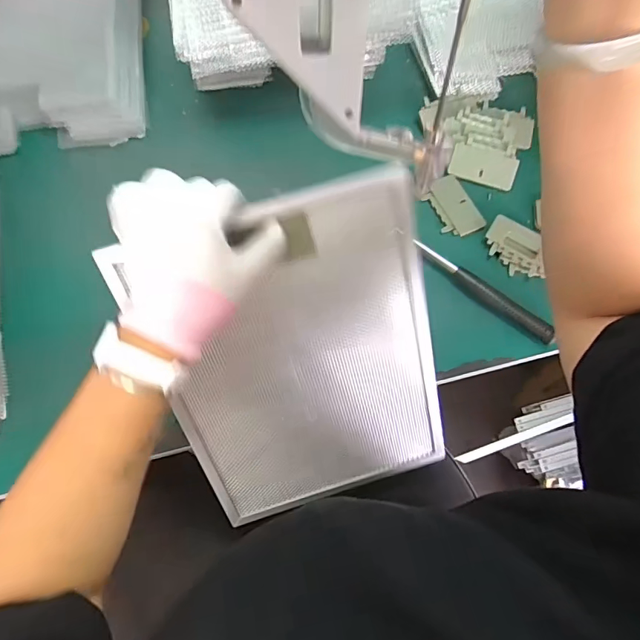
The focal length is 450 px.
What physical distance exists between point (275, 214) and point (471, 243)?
303mm

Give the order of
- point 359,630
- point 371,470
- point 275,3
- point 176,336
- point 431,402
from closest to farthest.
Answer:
point 275,3, point 359,630, point 176,336, point 431,402, point 371,470

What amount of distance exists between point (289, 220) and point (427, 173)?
12.9cm

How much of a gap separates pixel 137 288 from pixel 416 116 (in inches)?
18.29

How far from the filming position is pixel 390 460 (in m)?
0.529

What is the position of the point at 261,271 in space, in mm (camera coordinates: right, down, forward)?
(-44, -36, 340)

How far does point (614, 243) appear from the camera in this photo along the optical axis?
24.8 centimetres

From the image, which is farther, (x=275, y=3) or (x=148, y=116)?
(x=148, y=116)

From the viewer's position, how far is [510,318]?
0.528 meters

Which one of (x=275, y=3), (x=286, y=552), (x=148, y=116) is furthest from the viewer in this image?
(x=148, y=116)

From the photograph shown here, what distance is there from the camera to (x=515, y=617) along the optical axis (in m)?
0.226

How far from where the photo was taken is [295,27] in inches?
8.08

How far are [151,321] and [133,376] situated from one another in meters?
0.041

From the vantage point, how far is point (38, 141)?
593 millimetres

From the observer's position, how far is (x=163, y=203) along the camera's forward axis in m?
0.333

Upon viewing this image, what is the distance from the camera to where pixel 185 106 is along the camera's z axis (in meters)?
0.630

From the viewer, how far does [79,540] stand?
0.992ft

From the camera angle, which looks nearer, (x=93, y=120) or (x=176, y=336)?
(x=176, y=336)

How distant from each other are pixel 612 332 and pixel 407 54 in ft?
1.799

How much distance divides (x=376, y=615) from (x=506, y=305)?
38.4 centimetres

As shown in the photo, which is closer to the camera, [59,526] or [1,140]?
[59,526]

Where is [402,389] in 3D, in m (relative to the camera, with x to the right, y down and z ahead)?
(0.088, 0.075, 0.490)

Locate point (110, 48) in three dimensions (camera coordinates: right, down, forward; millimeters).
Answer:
(-264, -341, 572)
